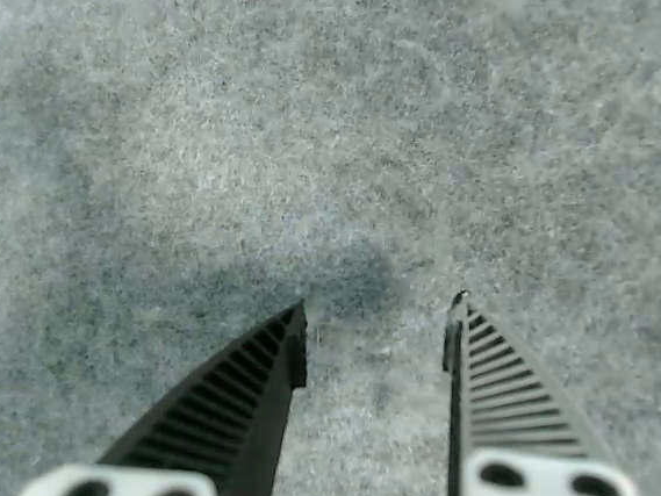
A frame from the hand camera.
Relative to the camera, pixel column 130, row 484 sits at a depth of 7.4cm.
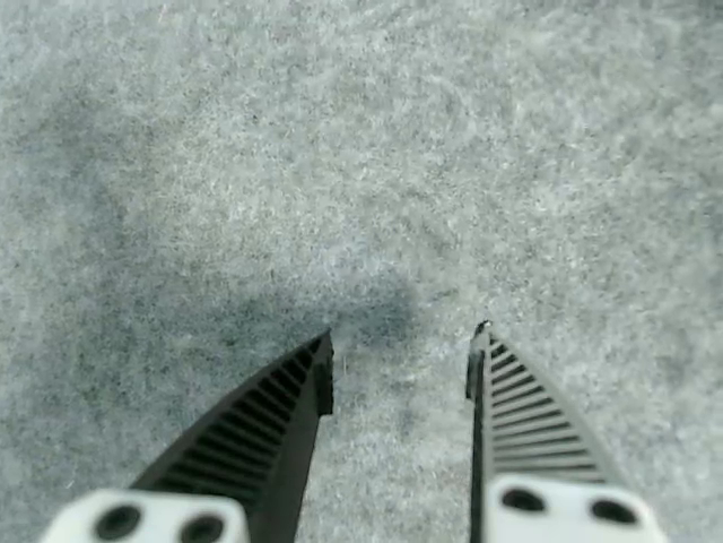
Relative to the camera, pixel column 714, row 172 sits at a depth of 13.6cm.
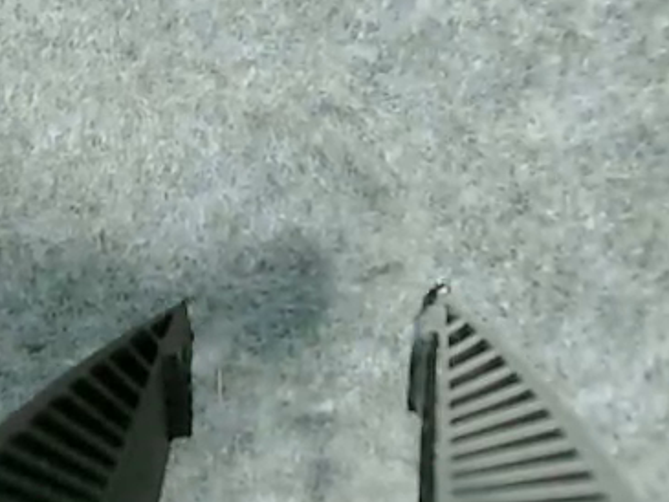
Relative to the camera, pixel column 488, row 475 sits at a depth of 9.4cm.
